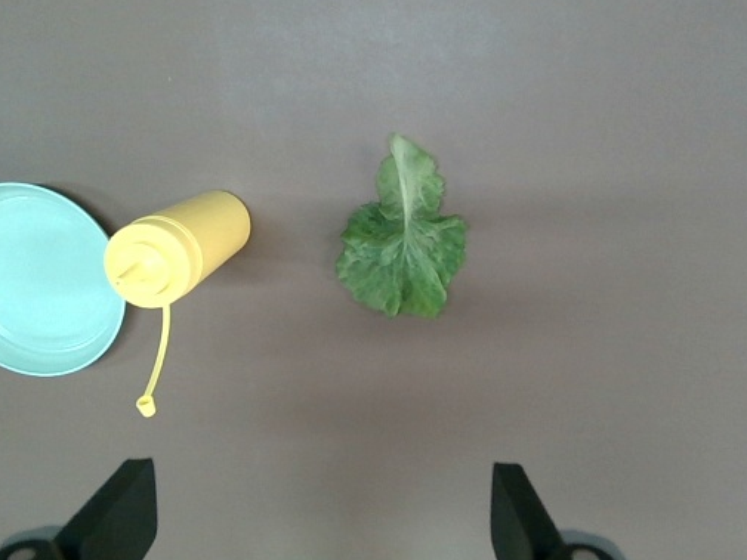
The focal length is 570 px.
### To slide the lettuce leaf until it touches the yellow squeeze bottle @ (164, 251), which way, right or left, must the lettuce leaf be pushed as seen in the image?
left

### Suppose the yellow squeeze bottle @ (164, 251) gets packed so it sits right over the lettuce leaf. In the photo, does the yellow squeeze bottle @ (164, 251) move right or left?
right

